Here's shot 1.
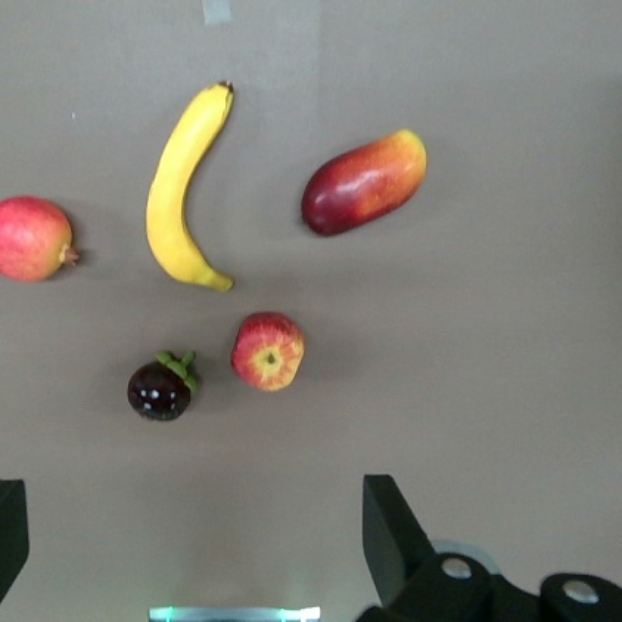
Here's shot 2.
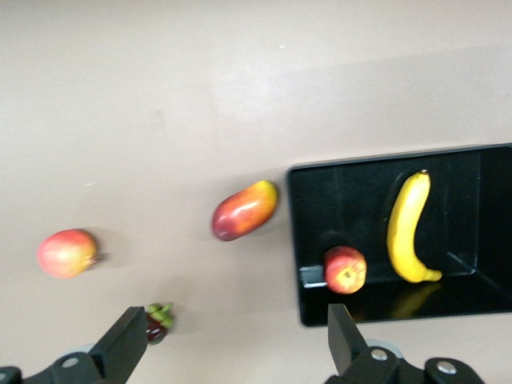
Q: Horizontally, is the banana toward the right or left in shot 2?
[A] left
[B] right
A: B
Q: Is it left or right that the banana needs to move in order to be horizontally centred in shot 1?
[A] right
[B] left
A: A
